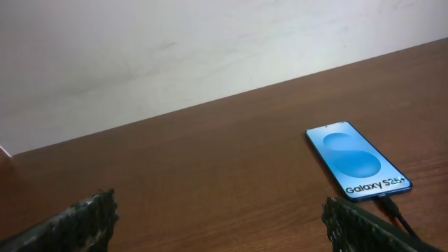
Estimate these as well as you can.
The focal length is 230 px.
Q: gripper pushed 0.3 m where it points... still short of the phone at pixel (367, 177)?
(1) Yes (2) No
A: 2
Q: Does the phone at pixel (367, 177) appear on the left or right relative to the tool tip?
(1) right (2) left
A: 1
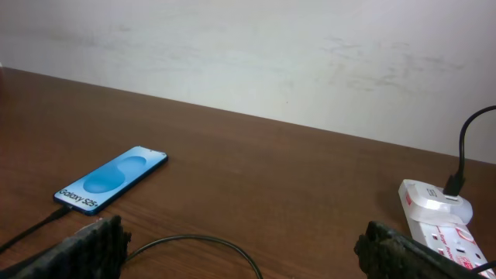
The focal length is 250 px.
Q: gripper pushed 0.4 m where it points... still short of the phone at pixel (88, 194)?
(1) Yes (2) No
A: 2
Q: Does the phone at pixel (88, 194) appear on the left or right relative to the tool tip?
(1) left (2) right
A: 1
